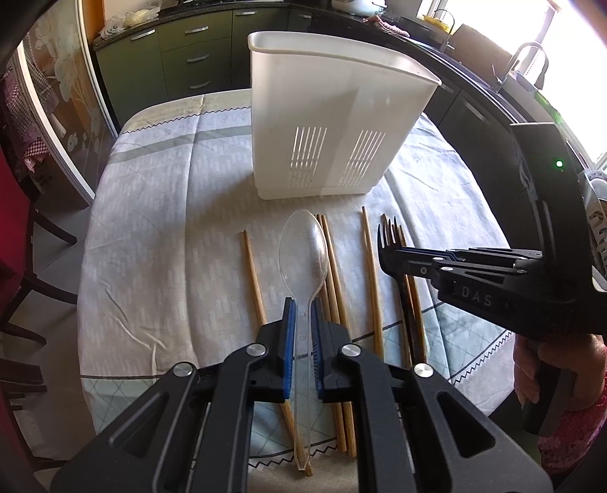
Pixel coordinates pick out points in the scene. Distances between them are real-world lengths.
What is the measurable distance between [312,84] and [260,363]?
6.02 inches

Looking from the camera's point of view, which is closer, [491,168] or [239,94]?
[239,94]

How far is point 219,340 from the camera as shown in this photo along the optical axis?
175mm

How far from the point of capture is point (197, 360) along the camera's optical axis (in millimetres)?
165

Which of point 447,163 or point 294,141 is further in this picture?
point 447,163

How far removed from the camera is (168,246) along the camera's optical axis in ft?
0.66

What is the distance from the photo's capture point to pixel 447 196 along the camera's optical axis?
292 millimetres

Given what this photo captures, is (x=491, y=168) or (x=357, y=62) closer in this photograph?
(x=357, y=62)

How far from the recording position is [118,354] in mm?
149

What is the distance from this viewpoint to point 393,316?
0.20m

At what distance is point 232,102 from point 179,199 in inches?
8.15

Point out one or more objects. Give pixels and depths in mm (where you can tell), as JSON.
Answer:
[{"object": "clear plastic spoon", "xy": [304, 250]}, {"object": "white utensil holder", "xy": [334, 125], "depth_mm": 159}]

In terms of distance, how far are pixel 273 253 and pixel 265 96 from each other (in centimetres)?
13.6

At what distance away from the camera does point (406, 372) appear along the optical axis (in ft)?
0.23

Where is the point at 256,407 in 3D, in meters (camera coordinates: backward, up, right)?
(-0.155, -0.129, -0.036)

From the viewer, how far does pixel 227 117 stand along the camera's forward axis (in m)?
0.29

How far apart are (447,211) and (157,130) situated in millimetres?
443

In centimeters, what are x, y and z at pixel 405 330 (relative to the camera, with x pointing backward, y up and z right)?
(-20.1, -8.0, 10.1)
